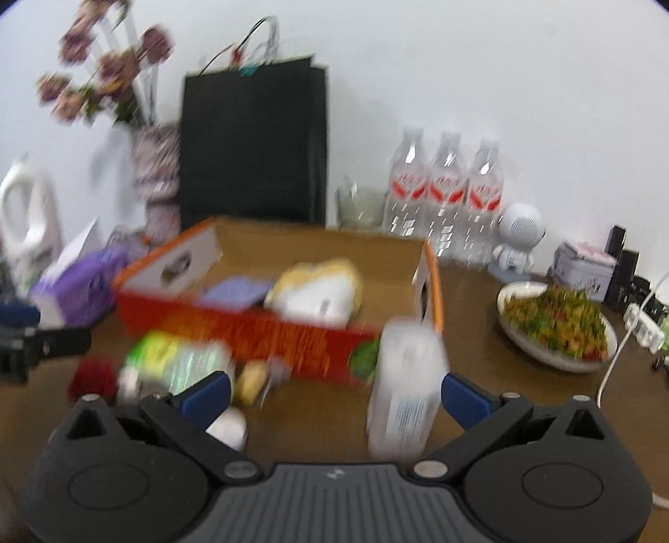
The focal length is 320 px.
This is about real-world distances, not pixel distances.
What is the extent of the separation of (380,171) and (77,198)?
91.5 cm

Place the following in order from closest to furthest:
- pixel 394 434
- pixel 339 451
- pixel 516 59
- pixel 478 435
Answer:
pixel 478 435, pixel 394 434, pixel 339 451, pixel 516 59

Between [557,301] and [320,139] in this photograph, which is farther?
[320,139]

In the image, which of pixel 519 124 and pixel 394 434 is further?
pixel 519 124

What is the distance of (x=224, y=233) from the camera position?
490mm

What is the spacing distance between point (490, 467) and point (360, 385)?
0.743 ft

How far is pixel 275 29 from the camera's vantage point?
0.48 meters

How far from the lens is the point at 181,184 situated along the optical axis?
523 millimetres

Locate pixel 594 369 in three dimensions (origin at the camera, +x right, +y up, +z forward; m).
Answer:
(0.283, -0.099, 0.255)

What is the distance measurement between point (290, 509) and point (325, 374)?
0.767 feet

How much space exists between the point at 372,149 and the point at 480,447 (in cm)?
54.8

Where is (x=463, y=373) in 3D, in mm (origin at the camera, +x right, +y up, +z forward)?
(130, -100, 294)

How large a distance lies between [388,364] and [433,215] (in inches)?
14.77

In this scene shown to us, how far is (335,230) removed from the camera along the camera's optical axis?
45.1 centimetres

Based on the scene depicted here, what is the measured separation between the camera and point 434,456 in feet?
0.19

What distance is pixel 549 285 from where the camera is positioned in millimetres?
495

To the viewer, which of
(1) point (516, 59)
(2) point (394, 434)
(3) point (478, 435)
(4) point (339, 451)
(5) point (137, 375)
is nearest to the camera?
(3) point (478, 435)

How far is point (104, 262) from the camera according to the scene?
1.145 ft

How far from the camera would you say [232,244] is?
0.50 m

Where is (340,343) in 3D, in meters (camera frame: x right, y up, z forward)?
(0.005, -0.057, 0.250)

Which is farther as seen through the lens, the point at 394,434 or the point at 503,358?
the point at 503,358

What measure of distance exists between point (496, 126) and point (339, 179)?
11.86 inches

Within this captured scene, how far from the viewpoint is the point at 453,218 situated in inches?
19.80
